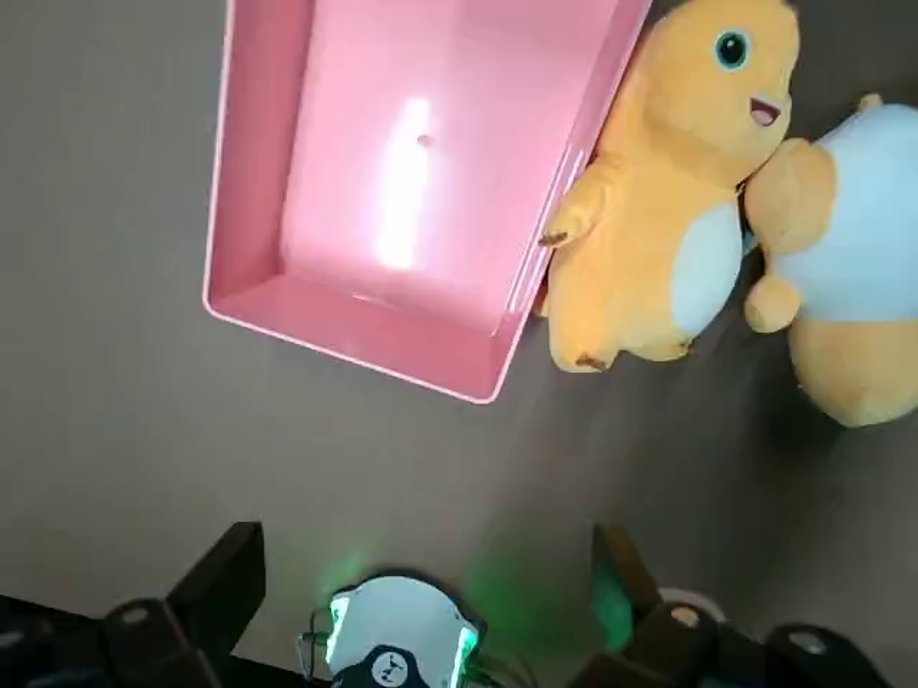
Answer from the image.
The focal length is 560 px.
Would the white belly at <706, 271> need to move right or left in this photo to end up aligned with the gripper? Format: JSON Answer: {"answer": "left"}
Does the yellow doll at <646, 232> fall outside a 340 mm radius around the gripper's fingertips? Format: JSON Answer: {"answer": false}
